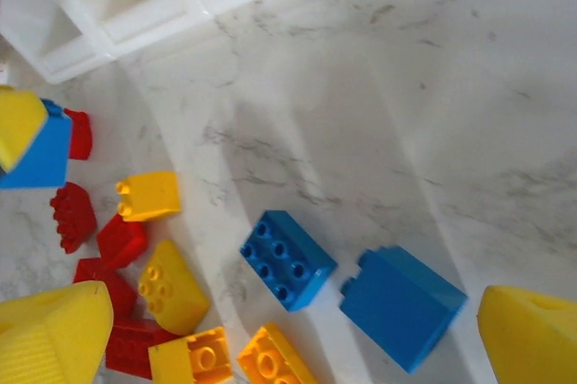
1. In this shot, which object is closer to the gripper's fingertips, the studs-up blue brick located at [398, 300] or the yellow brick located at [177, 303]?
The studs-up blue brick
2. For the studs-up blue brick located at [398, 300] to end up at the orange-yellow brick located at [268, 360], does it shift right or left?
Left
3. To move away from the orange-yellow brick located at [268, 360], should the gripper go up or down in the image?
Up
